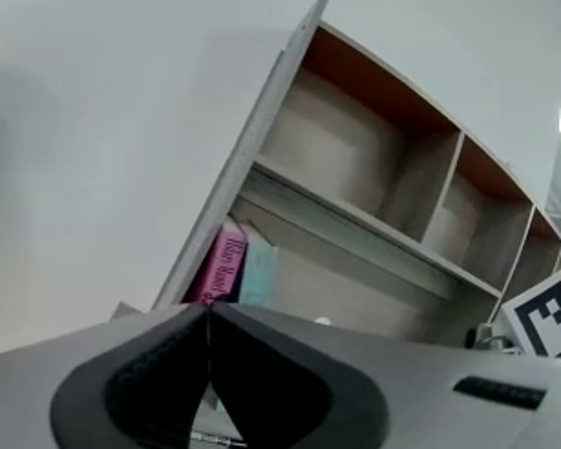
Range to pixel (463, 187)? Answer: The depth of pixel (463, 187) is 0.635 m.
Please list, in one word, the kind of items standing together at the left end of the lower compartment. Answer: Books
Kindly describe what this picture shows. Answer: The picture shows a tilted view of a shelving unit with mostly empty compartments, a pink book and a teal book at its lower left, and two black gripper fingers in the foreground.
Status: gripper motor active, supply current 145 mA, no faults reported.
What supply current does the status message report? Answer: 145 mA
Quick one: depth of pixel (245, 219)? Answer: The scene depth at pixel (245, 219) is 0.482 m.
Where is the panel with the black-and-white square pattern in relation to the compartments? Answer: Next to their right end
